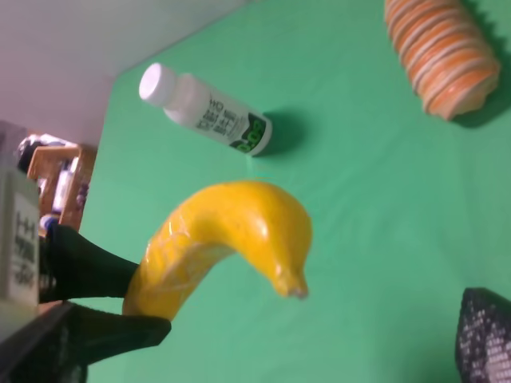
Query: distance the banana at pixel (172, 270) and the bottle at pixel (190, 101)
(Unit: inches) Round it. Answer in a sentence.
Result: The straight-line distance between the banana at pixel (172, 270) and the bottle at pixel (190, 101) is 9 inches.
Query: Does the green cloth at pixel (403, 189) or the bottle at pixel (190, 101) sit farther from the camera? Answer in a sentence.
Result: Between the green cloth at pixel (403, 189) and the bottle at pixel (190, 101), the one lying at greater depth is the bottle.
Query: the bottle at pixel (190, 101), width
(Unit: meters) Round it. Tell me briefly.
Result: The bottle at pixel (190, 101) measures 0.05 meters across.
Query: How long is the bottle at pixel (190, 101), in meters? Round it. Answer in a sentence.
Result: The actual length of the bottle at pixel (190, 101) is close to 0.15 meters.
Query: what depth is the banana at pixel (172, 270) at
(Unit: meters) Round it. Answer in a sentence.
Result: The distance from the camera to the banana at pixel (172, 270) is 0.28 meters.
